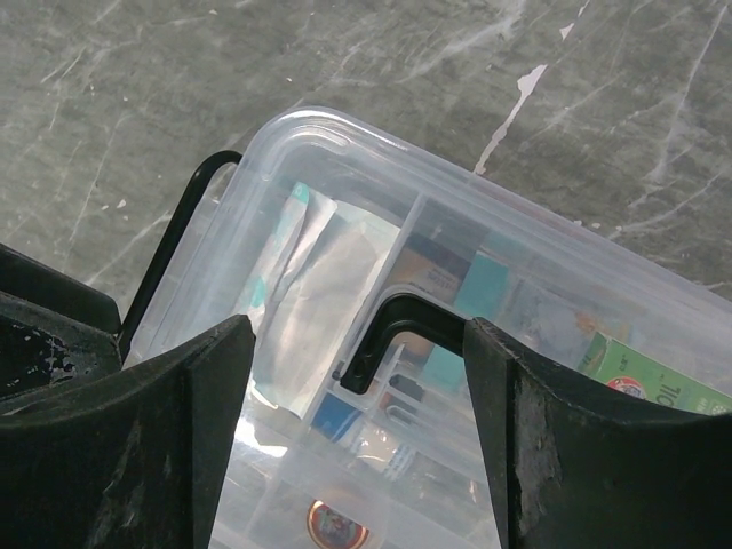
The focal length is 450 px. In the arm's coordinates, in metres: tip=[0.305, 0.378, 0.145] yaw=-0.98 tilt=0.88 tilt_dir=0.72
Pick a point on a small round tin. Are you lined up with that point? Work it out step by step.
Small round tin: at (332, 531)
Spot straight below the gripper: (368, 319)
Error right in the picture ≈ -0.045 m
Error up in the picture ≈ -0.157 m
Picture right, in the arm's axes = (cos(yaw), sin(yaw)) = (cos(-0.98), sin(-0.98)) = (0.557, -0.830)
Picture up, in the arm's axes = (-sin(yaw), cos(yaw)) = (0.830, 0.557)
Move = error right × picture right + error up × picture up = -0.045 × (0.557, -0.830) + (-0.157) × (0.830, 0.557) = (-0.155, -0.050) m
New position = tip + move = (0.305, 0.378) + (-0.155, -0.050) = (0.150, 0.328) m
Distance to move = √((-0.155)² + (-0.050)²) = 0.163 m
Lined up (within 0.02 m)? 0.163 ≥ 0.02, so no
